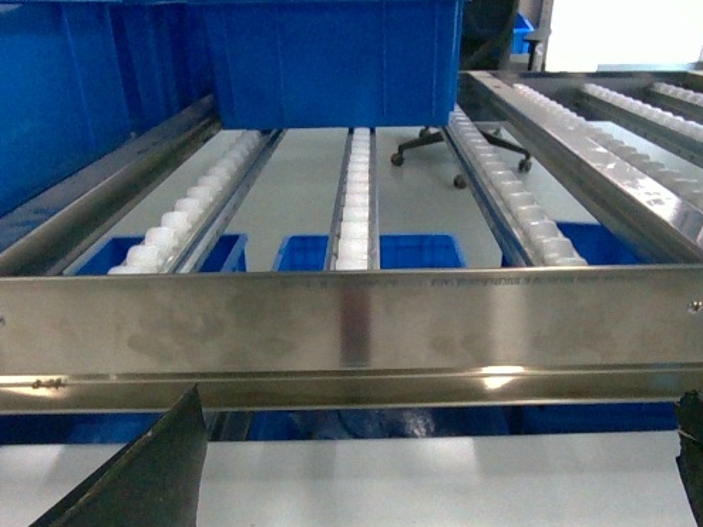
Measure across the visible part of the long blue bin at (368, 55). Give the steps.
True size: about 31.6 cm
Opposite edges: (212, 59), (458, 53)
Size in the image = sqrt((458 - 212)^2 + (59 - 53)^2) = 246 px
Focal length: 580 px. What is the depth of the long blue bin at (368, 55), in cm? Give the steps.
Depth = focal length * true size / size in the image = 580 * 31.6 / 246 = 74.5 cm
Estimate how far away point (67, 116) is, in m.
0.55
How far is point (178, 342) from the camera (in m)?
0.33
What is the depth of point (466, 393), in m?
0.35
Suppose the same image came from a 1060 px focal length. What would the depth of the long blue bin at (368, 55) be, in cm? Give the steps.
Depth = focal length * true size / size in the image = 1060 * 31.6 / 246 = 136.2 cm
